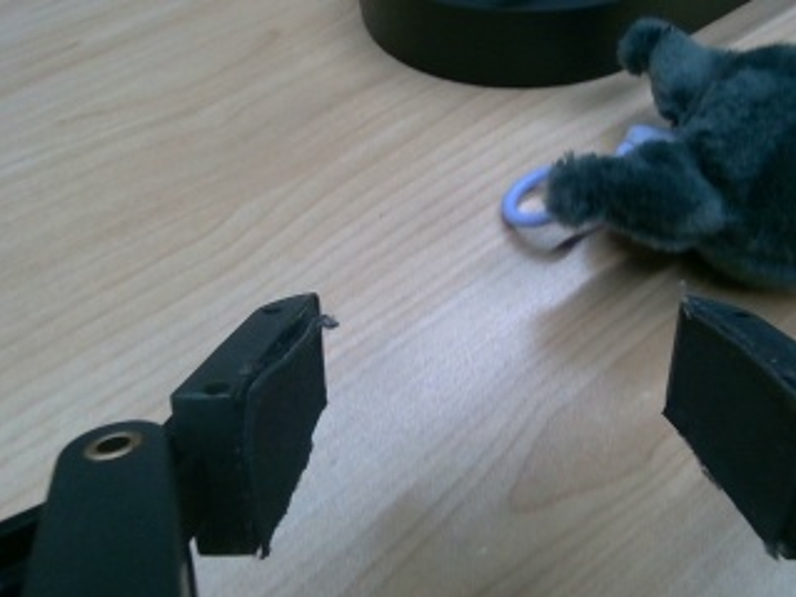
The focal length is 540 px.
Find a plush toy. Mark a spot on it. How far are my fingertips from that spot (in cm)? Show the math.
Where the fingertips would meet: pixel (493, 336), depth ~ 11.4 cm
Plush toy: pixel (782, 188), depth ~ 12.4 cm
Forward = object depth - fingertip depth = 12.4 - 11.4 = 1.0 cm
Right of the fingertips ~ 6.8 cm
Down from the fingertips ~ -3.3 cm
Straight-line distance = sqrt(forward**2 + right**2 + down**2) = sqrt(1.0**2 + 6.8**2 + (-3.3)**2) = 7.6 cm
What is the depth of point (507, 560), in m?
0.120
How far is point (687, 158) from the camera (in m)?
0.135
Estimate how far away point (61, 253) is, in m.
0.183
